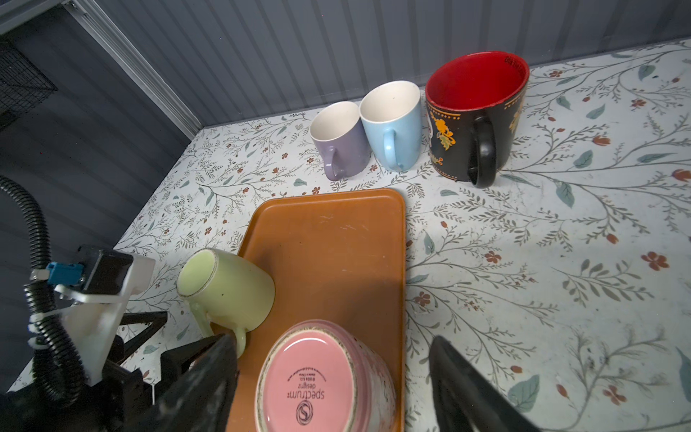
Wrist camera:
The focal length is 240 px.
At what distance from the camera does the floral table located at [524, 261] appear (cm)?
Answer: I'd estimate 26 cm.
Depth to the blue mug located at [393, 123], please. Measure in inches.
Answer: Estimated at 12 in.
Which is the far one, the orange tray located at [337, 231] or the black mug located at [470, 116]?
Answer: The orange tray is the farther one.
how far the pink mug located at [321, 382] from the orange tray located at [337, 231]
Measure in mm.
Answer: They're about 219 mm apart.
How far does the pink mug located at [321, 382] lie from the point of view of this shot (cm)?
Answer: Looks like 16 cm.
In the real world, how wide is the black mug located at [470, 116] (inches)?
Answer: Probably around 4 in.
